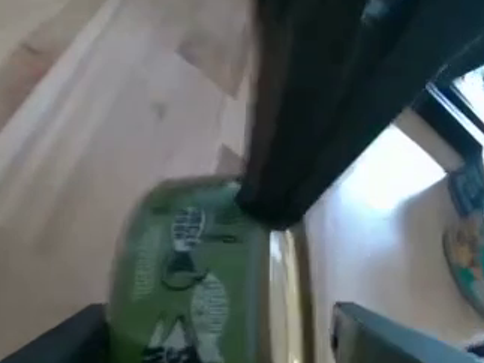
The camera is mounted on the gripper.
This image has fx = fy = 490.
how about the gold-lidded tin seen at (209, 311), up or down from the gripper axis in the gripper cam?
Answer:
Up
